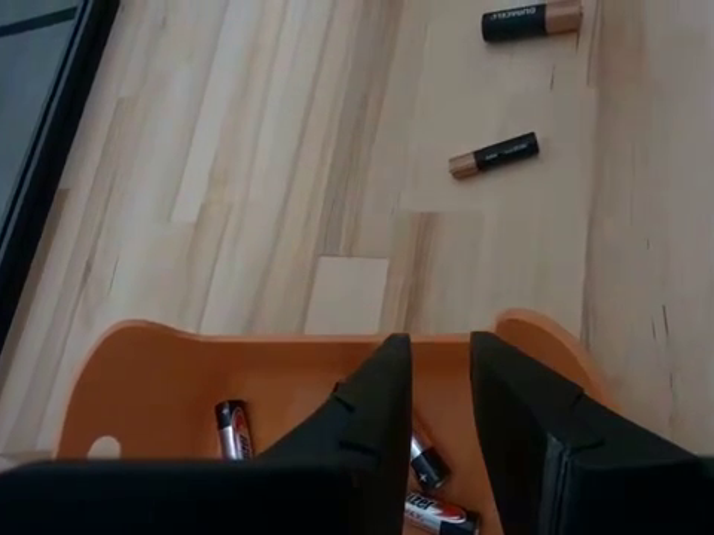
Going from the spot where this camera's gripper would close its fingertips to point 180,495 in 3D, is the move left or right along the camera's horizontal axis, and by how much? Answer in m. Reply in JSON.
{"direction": "left", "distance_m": 0.031}

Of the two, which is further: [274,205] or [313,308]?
[274,205]

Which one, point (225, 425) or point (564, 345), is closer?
point (564, 345)

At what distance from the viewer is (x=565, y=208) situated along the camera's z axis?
21.2 centimetres

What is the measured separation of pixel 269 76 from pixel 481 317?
0.215 meters

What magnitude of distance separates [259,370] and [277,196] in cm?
10.3

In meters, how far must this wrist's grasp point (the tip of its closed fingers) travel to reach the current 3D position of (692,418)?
0.129

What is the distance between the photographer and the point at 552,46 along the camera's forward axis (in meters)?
0.237

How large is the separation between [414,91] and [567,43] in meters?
0.082

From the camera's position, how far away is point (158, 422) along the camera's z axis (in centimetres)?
23.1

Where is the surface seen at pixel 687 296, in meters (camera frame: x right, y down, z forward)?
(0.131, 0.012, 0.181)

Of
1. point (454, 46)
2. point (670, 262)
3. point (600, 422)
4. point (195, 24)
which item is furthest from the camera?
point (195, 24)

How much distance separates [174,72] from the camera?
14.50 inches

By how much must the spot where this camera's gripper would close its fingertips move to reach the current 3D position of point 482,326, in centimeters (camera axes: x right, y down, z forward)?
(3.9, 0.6, 10.6)

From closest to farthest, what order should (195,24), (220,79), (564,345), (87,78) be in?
(564,345)
(220,79)
(195,24)
(87,78)

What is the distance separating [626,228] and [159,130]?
31.3 cm

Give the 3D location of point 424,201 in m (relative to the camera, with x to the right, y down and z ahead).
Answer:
(0.035, -0.034, 0.245)

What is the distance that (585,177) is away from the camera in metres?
0.212

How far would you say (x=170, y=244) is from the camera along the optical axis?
1.043 feet

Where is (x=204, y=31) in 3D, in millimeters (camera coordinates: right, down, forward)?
(-113, -176, 367)

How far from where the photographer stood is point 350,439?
6.1cm

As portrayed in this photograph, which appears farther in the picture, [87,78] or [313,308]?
[87,78]

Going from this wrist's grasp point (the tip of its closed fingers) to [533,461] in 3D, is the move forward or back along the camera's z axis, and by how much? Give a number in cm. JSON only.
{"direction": "back", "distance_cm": 4.1}

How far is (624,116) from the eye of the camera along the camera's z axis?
0.694 ft

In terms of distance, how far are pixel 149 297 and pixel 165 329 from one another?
117mm

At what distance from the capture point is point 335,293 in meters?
0.253

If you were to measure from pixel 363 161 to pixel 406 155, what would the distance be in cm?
2.6
